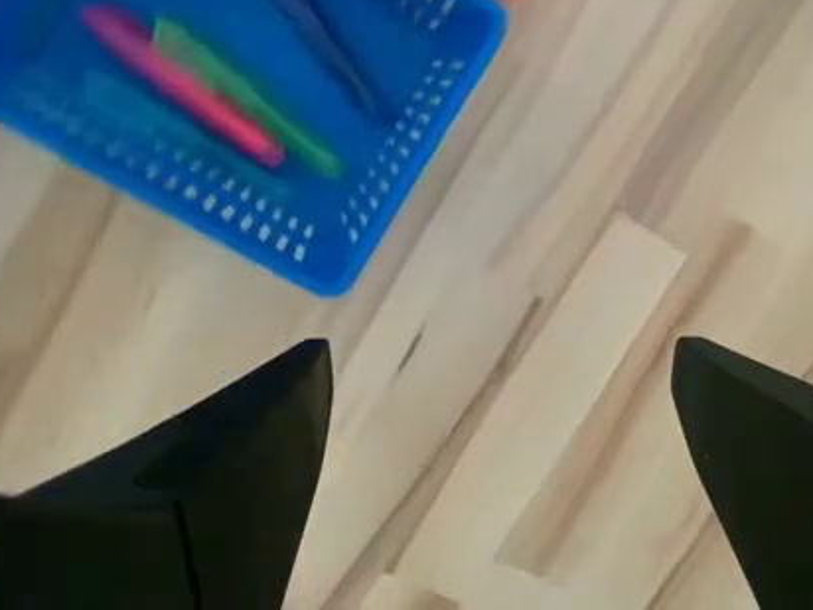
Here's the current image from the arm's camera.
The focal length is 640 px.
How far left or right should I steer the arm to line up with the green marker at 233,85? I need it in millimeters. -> Just about 92 mm to the left.
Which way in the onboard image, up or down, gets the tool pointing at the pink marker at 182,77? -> In the picture, up.
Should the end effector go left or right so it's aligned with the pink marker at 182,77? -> Left, that's it.
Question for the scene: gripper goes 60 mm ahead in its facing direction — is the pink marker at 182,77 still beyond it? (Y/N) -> Y
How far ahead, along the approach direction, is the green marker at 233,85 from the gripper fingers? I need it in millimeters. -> 150 mm more.
